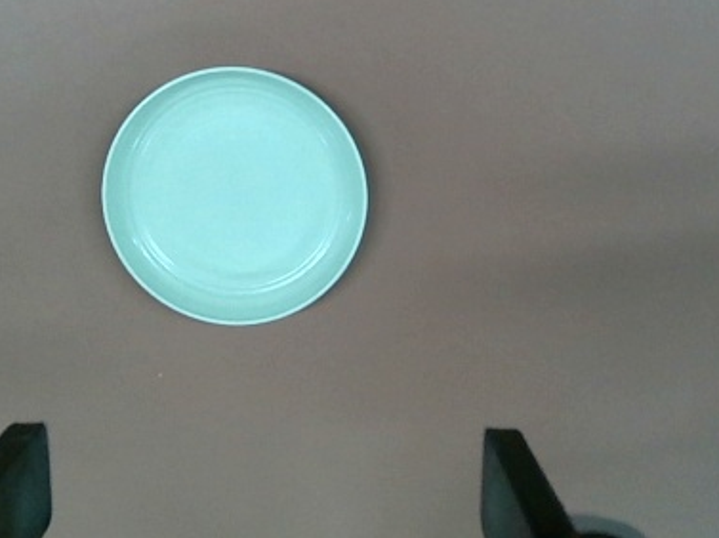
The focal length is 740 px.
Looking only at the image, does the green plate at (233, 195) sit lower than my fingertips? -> No.
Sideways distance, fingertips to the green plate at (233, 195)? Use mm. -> About 54 mm to the left.
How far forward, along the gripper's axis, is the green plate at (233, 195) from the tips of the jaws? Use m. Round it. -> Something like 0.41 m.
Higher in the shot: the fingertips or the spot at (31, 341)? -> The spot at (31, 341) is higher in the shot.
